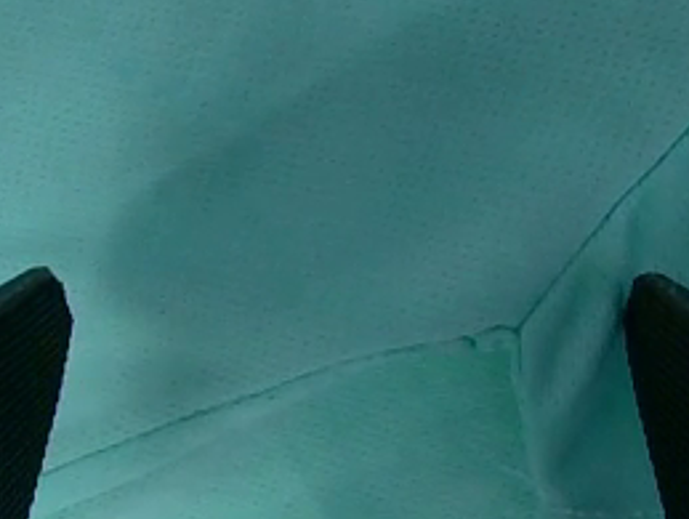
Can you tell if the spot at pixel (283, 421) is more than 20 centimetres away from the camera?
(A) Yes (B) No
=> (B)
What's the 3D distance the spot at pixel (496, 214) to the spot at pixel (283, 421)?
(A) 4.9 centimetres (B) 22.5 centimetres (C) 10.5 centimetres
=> (A)
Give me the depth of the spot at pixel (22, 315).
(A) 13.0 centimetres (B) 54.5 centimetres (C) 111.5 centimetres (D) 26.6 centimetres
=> (A)
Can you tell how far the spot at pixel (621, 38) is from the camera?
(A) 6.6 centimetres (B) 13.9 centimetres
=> (B)
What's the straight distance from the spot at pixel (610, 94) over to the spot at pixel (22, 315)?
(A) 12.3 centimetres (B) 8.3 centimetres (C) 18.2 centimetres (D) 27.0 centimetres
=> (B)
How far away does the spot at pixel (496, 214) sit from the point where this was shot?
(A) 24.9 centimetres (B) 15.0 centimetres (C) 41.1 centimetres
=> (B)
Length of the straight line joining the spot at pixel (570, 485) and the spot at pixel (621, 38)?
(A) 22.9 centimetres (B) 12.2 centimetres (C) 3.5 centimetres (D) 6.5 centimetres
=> (D)
